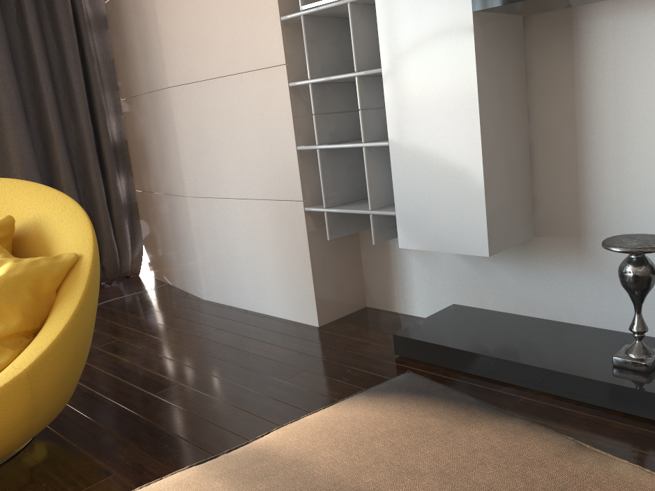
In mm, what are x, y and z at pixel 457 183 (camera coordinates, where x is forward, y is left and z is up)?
(2491, -535, 258)

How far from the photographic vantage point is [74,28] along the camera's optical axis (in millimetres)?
4480

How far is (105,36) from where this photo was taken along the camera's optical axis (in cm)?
471

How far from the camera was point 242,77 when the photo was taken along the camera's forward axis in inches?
133

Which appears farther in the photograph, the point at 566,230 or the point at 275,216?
the point at 275,216

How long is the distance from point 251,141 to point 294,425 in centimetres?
222

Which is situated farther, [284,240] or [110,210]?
[110,210]

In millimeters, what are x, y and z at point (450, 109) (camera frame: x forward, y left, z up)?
(2434, -496, 552)

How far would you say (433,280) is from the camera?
3210mm

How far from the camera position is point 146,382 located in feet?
9.70

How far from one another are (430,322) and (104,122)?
120 inches

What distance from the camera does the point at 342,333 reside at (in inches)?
128

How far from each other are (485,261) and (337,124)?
1.02 meters

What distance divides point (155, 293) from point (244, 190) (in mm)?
1388

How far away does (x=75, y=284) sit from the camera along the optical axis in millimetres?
2346

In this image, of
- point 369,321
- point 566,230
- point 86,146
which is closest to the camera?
point 566,230

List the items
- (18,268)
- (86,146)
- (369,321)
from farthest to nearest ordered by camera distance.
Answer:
(86,146), (369,321), (18,268)

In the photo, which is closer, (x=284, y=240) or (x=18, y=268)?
(x=18, y=268)

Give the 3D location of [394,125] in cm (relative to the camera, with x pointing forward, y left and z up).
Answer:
(267, -29, 53)

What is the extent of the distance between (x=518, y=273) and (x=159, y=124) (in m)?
2.64

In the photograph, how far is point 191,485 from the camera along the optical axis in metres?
1.31

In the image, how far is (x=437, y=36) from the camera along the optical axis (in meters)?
2.40

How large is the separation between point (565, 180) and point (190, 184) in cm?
241
